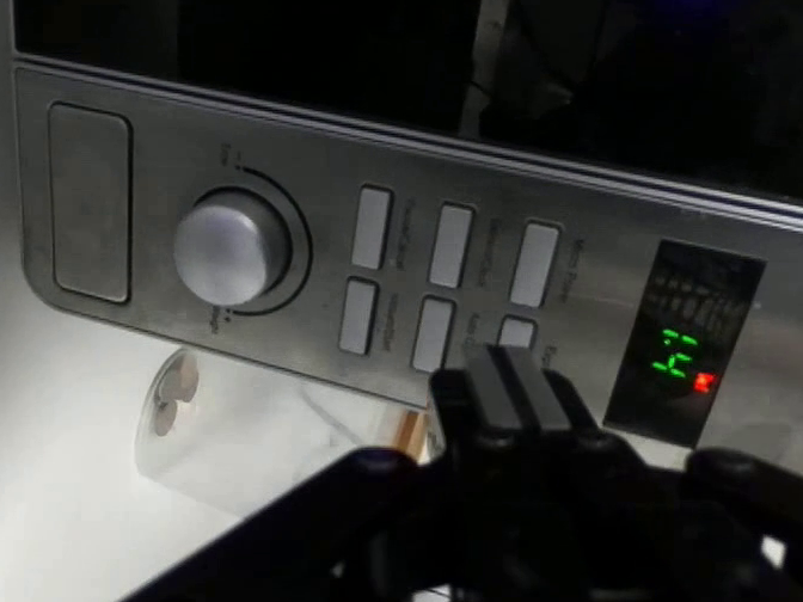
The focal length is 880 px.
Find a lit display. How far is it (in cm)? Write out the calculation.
Position in the image: (664, 349)
Edges: (634, 327), (729, 358)
Span in pixels = sqrt((729 - 634)^2 + (358 - 327)^2) = 100 px
Actual span: about 2.4 cm
Depth = focal length * actual span / span in pixels = 880 * 2.4 / 100 = 21.1 cm
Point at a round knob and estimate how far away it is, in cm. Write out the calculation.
Position in the image: (230, 249)
Edges: (198, 298), (263, 200)
Span in pixels = sqrt((263 - 198)^2 + (298 - 200)^2) = 118 px
Actual span: about 3.3 cm
Depth = focal length * actual span / span in pixels = 880 * 3.3 / 118 = 24.6 cm
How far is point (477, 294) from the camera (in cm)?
22.9
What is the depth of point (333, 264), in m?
0.24
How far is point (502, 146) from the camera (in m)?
0.21
